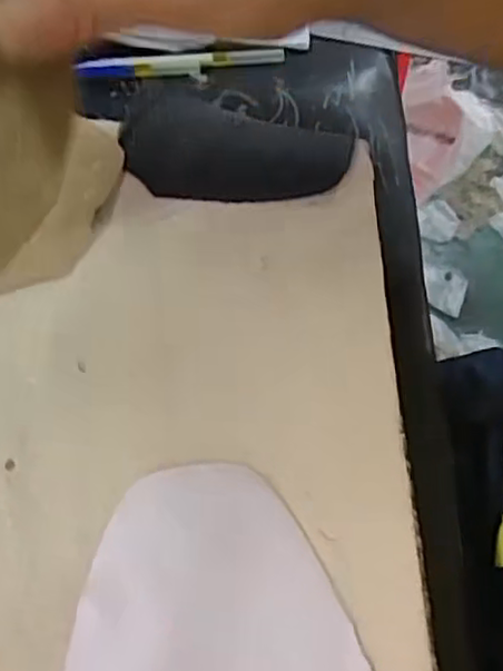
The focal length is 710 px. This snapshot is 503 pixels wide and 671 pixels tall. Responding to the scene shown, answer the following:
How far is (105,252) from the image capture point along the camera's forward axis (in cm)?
28.5

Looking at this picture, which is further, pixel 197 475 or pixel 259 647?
pixel 197 475

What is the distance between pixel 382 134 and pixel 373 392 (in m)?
0.178

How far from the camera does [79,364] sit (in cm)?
25.5

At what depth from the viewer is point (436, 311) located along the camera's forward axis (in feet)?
4.220

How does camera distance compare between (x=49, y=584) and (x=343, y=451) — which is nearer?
(x=49, y=584)

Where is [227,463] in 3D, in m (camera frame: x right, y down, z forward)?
(-0.008, 0.044, 0.240)

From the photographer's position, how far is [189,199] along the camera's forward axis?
30.9cm

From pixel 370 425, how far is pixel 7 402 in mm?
129

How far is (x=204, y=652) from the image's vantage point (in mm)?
197

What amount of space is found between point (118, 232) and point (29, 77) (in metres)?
0.084

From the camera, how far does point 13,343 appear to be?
0.256 meters

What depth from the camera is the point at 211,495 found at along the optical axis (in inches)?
8.97

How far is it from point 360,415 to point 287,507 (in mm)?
49

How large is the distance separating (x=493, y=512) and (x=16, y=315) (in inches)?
9.71

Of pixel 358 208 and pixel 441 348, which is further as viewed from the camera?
pixel 441 348

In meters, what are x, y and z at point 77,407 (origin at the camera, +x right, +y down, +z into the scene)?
(-0.061, 0.026, 0.246)

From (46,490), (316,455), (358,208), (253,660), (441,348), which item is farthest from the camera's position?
(441,348)

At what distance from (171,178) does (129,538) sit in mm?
163

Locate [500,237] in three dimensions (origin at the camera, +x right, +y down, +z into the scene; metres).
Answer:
(0.480, -0.186, 1.470)

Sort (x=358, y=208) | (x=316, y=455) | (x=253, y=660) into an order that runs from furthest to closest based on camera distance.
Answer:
(x=358, y=208)
(x=316, y=455)
(x=253, y=660)

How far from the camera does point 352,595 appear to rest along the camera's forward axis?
220 millimetres

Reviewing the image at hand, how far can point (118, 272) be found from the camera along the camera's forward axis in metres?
0.282
